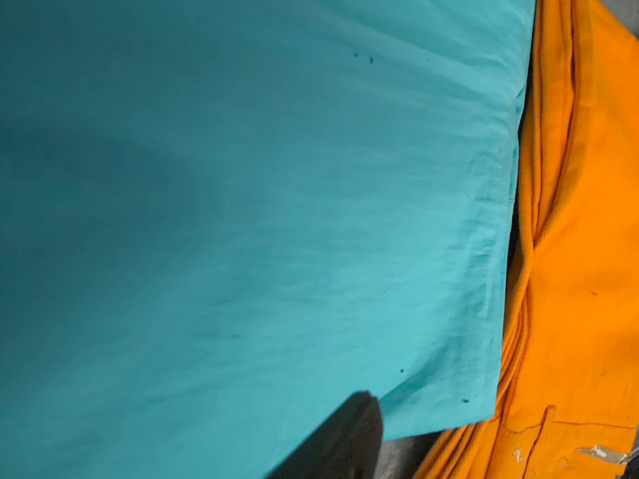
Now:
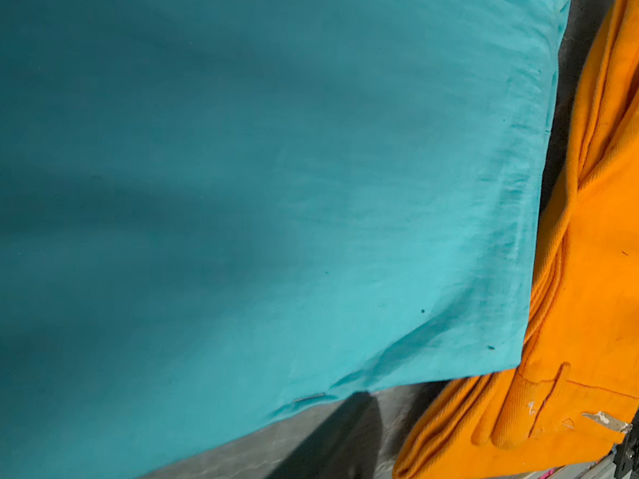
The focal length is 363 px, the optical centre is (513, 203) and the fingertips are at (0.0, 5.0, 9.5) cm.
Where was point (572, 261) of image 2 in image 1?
[539, 313]
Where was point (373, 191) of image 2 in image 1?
[352, 269]
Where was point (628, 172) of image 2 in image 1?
[580, 220]
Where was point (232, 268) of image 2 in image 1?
[228, 349]
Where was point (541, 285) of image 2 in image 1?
[510, 339]
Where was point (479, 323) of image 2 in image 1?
[453, 378]
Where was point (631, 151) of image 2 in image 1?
[574, 201]
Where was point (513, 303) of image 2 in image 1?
[484, 357]
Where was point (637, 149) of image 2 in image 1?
[580, 199]
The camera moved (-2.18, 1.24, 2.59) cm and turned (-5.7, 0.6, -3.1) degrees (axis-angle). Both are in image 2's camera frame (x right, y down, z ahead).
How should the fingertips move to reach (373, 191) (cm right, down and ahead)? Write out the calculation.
Same point in image 1: (352, 269)
Lens distortion: small, but non-square pixels can throw off triangulation
Depth ~ 14.0 cm
Right of the camera = (x - centre x) * depth / focal length = (373 - 513) * 14.0 / 363 = -5.4 cm
Down from the camera = (y - centre y) * depth / focal length = (191 - 203) * 14.0 / 363 = -0.5 cm
From the fingertips = (right, down, depth) - fingertips = (-5.4, -0.5, 14.0) - (0.0, 5.0, 9.5) = (-5.4, -5.5, 4.5) cm
Is that point where the fingertips would close? no
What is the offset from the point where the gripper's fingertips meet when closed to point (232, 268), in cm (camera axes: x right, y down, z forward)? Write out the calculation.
Same point in image 1: (228, 349)
Lens distortion: small, but non-square pixels can throw off triangulation
Depth ~ 11.6 cm
Right of the camera = (x - centre x) * depth / focal length = (232 - 513) * 11.6 / 363 = -9.0 cm
Down from the camera = (y - centre y) * depth / focal length = (268 - 203) * 11.6 / 363 = 2.1 cm
From the fingertips = (right, down, depth) - fingertips = (-9.0, 2.1, 11.6) - (0.0, 5.0, 9.5) = (-9.0, -2.9, 2.1) cm
Is that point where the fingertips would close? no
